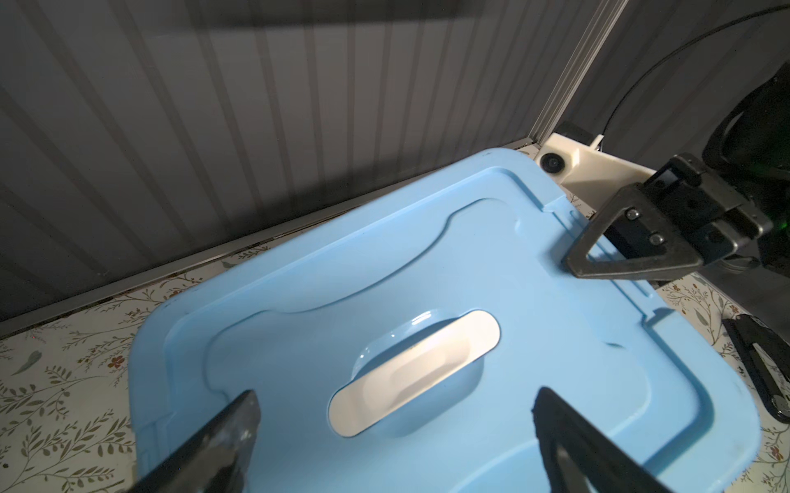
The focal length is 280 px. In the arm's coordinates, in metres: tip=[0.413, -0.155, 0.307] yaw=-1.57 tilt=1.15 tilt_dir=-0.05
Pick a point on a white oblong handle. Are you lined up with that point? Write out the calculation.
White oblong handle: pixel (459, 343)
Going straight down, the gripper lands at: (377, 442)
Gap right in the picture: about 0.051 m
Gap up in the picture: about 0.048 m
Picture right, in the arm's axes = (cos(yaw), sin(yaw)) = (cos(-1.57), sin(-1.57)) = (0.001, -1.000)
Picture up, in the arm's axes = (-sin(yaw), cos(yaw)) = (1.000, 0.001)
Move = gap right * picture right + gap up * picture up = 0.051 * (0.001, -1.000) + 0.048 * (1.000, 0.001) = (0.048, -0.051) m
New position = tip + move = (0.413, -0.155) + (0.048, -0.051) = (0.461, -0.206) m
Length of the move = sqrt(0.048^2 + (-0.051)^2) = 0.070 m
Lined up (within 0.02 m)? 0.070 >= 0.02, so no
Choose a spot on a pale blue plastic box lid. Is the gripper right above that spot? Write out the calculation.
Pale blue plastic box lid: pixel (459, 245)
Going straight down, the gripper lands at: (377, 442)
Gap right in the picture: about 0.055 m
Gap up in the picture: about 0.110 m
Picture right, in the arm's axes = (cos(yaw), sin(yaw)) = (cos(-1.57), sin(-1.57)) = (0.001, -1.000)
Picture up, in the arm's axes = (-sin(yaw), cos(yaw)) = (1.000, 0.001)
Move = gap right * picture right + gap up * picture up = 0.055 * (0.001, -1.000) + 0.110 * (1.000, 0.001) = (0.110, -0.055) m
New position = tip + move = (0.413, -0.155) + (0.110, -0.055) = (0.523, -0.210) m
Length of the move = sqrt(0.110^2 + (-0.055)^2) = 0.123 m
Lined up (within 0.02 m)? 0.123 >= 0.02, so no
